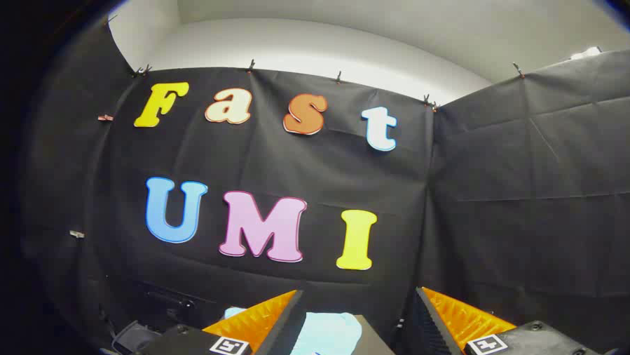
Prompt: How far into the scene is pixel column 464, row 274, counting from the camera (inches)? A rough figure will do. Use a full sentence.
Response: From the viewpoint of this photo, pixel column 464, row 274 is 26 inches away.

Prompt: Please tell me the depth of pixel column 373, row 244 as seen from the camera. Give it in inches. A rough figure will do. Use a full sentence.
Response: Pixel column 373, row 244 appears at a camera distance of 38 inches.

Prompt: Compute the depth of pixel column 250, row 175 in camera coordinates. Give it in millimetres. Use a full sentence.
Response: In this image, the depth of pixel column 250, row 175 is roughly 989 millimetres.

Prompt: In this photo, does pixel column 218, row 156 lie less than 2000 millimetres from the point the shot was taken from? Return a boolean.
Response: True

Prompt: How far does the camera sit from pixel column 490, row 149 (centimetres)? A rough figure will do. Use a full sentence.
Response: The estimated depth of pixel column 490, row 149 from the camera is 73 centimetres.

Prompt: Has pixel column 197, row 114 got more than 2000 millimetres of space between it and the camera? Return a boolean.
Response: False

